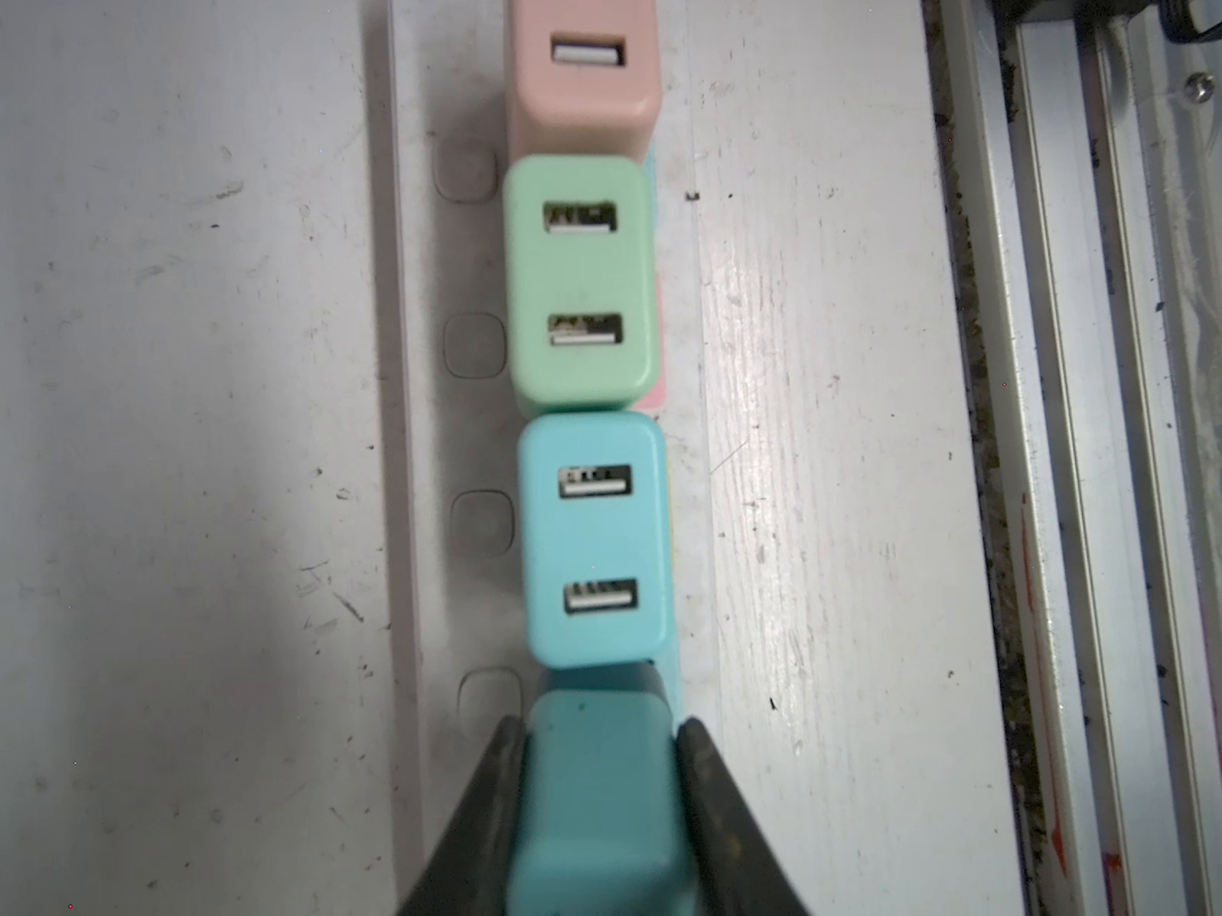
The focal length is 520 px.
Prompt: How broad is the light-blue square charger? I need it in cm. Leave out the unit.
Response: 2.5

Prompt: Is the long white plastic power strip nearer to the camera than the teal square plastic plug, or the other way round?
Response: teal square plastic plug

